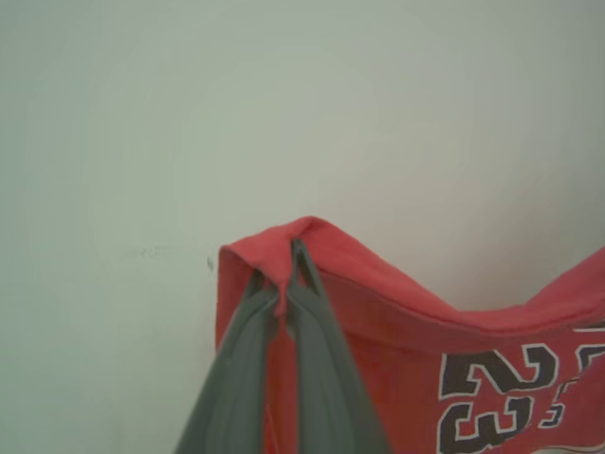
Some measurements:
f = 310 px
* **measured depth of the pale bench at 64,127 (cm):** 16
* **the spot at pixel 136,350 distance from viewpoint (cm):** 19
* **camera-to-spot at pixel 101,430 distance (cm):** 19
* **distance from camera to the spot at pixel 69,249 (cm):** 17
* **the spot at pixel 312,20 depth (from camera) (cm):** 21
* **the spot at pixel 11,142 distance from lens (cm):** 15
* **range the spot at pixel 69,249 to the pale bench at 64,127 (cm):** 7
